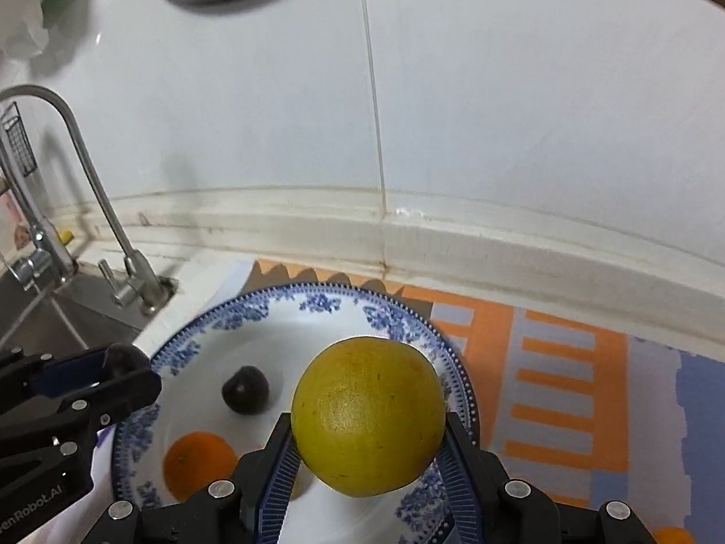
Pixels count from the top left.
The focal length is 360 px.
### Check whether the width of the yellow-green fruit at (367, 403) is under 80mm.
yes

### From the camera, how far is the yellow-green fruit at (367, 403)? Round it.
9cm

